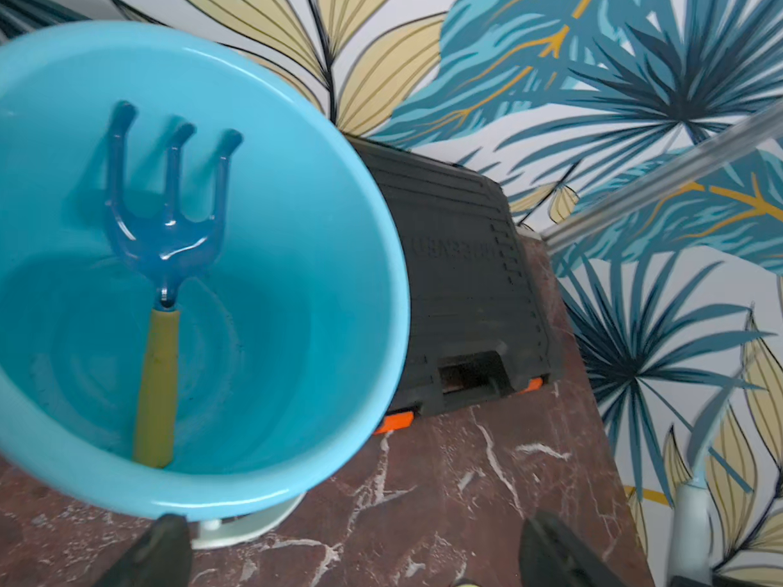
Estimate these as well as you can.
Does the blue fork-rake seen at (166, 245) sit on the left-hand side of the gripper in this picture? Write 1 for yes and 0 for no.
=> 1
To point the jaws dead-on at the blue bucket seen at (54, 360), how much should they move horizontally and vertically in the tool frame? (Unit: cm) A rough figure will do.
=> You'd move 20 centimetres left and 8 centimetres down.
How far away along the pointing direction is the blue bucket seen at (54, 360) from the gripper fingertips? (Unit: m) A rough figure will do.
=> Roughly 0.17 metres.
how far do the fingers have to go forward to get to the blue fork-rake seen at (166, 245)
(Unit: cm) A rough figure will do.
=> Approx. 18 centimetres.
